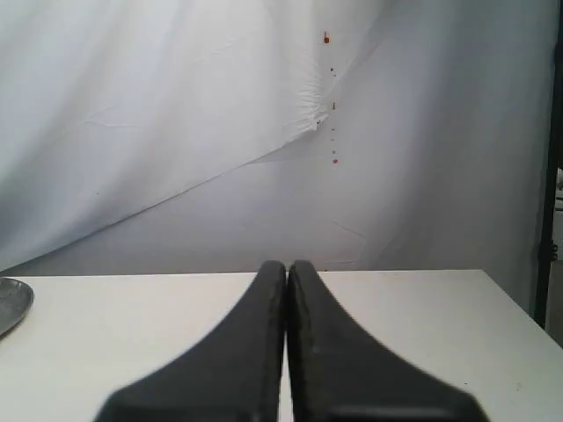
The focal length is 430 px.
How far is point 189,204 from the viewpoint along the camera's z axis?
0.95 metres

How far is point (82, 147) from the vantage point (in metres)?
0.88

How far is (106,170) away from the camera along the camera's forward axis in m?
0.89

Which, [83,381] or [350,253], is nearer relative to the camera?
[83,381]

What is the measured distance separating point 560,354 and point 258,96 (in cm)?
63.9

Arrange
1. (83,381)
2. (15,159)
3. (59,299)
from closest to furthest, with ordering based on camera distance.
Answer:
(83,381)
(59,299)
(15,159)

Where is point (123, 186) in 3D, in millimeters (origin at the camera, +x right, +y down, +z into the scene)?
(-329, -14, 913)

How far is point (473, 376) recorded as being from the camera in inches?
18.45

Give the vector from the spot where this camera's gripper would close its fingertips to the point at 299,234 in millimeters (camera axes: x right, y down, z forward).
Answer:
(41, 58, 851)

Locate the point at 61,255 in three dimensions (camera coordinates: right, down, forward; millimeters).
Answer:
(-494, 139, 985)

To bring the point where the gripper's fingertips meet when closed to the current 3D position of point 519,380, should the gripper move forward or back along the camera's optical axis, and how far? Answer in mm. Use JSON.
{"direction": "forward", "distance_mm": 342}

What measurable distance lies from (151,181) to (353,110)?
445 mm

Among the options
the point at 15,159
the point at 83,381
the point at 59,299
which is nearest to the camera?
the point at 83,381

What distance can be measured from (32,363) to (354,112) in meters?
0.68

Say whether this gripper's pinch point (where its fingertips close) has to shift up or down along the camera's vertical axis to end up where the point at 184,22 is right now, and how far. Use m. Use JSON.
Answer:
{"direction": "up", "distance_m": 0.348}

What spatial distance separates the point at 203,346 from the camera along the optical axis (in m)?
0.07

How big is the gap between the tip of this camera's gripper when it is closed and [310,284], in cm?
2.3

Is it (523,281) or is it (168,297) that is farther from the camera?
(523,281)

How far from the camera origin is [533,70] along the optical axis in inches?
33.76

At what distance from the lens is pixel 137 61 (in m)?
0.82

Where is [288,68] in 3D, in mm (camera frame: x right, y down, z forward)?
(15, -244, 845)

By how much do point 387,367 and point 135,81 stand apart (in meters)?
0.86

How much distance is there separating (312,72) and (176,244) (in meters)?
0.48

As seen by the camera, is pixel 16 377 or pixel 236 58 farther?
pixel 236 58

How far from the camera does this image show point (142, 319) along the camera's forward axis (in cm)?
58.7

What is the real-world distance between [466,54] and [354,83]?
0.22 m

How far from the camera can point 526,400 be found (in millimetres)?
433
